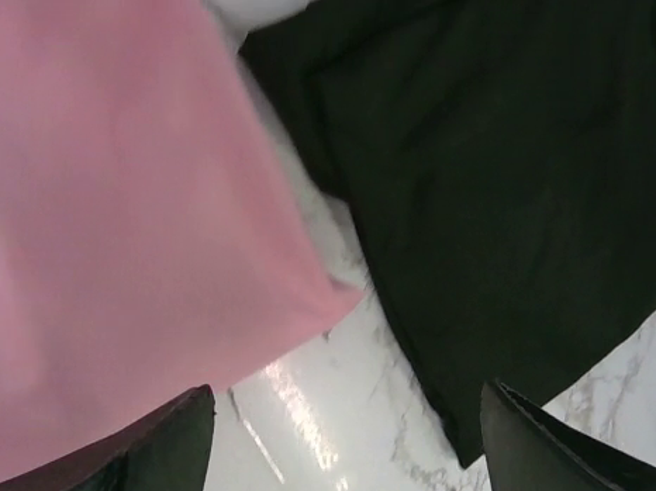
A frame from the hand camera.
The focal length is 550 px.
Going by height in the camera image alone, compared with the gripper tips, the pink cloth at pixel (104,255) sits higher.
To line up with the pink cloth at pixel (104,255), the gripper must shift left.
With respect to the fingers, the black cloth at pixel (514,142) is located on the right.
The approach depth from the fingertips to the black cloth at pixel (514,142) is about 15.3 cm.
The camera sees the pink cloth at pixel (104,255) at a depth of 20.9 cm.
